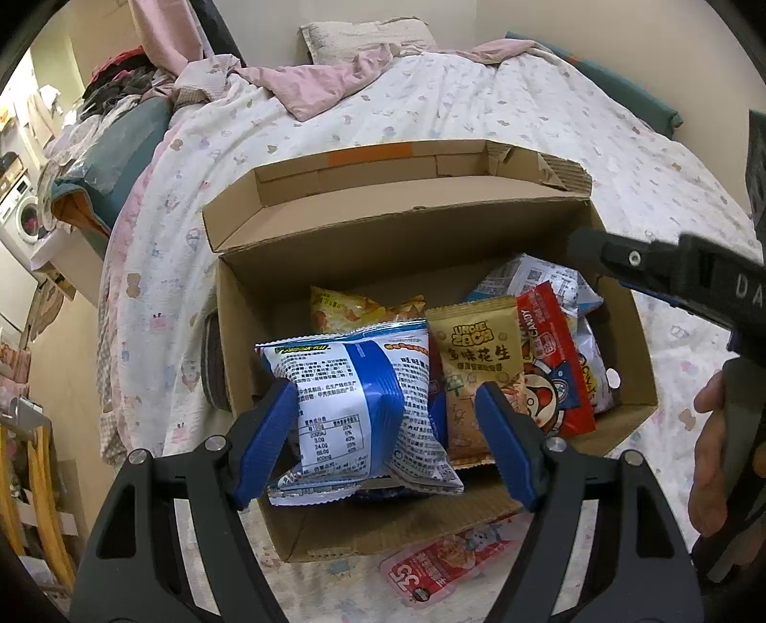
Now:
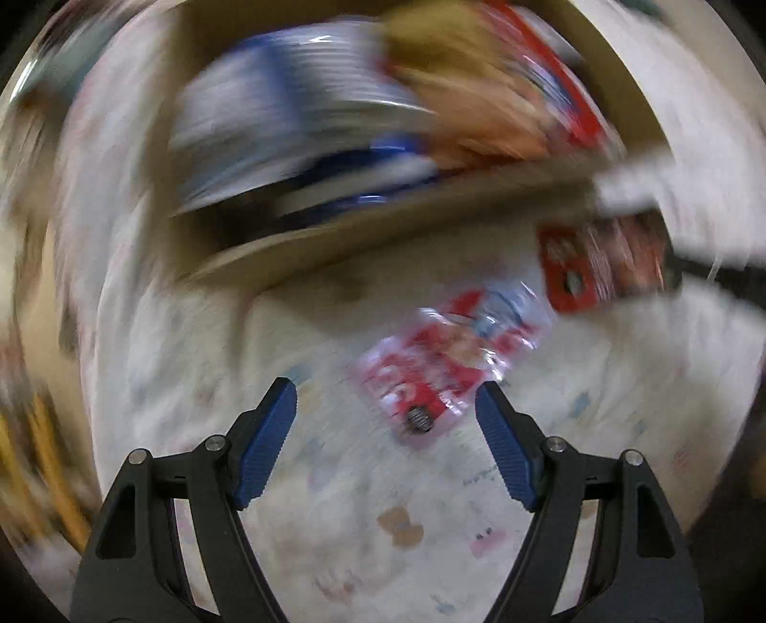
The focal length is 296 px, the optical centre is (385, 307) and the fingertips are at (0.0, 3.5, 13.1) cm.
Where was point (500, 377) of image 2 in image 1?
[478, 572]
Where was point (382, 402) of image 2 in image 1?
[398, 584]
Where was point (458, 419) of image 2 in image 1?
[447, 595]
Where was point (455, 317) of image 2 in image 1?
[454, 538]
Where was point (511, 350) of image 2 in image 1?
[489, 556]
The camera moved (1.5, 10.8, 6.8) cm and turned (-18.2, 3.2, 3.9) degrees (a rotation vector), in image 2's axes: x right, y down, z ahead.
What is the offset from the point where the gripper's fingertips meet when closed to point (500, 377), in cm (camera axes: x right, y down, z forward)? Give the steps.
Match in image 1: (478, 572)
Lens distortion: too large to triangulate
Depth ≈ 14.6 cm
Right of the camera ≈ 6.2 cm
Down from the camera ≈ 3.8 cm
Offset = (right, down, depth) - fingertips = (6.2, 3.8, 14.6) - (0.0, 3.5, 13.1) = (6.2, 0.3, 1.5) cm
If I closed now, would that point be between the fingertips? no
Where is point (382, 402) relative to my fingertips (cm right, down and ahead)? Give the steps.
Match in image 1: (398, 584)
Lens distortion: too large to triangulate
Depth ≈ 14.4 cm
Right of the camera ≈ -0.1 cm
Down from the camera ≈ 4.8 cm
Offset = (right, down, depth) - fingertips = (-0.1, 4.8, 14.4) - (0.0, 3.5, 13.1) = (-0.1, 1.3, 1.3) cm
If I closed now, would that point be between the fingertips? maybe
